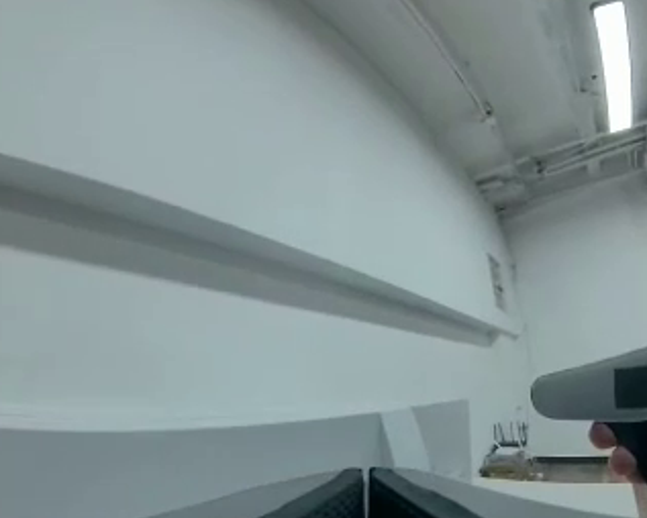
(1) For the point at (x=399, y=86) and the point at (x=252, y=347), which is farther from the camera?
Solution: the point at (x=399, y=86)
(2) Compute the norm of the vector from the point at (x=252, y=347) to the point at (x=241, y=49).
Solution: approx. 1.15 m
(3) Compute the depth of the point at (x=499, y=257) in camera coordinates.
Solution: approx. 3.00 m
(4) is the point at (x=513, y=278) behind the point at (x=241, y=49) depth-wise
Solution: yes
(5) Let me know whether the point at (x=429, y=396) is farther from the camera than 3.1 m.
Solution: no
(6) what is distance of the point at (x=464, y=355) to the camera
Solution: approx. 2.09 m
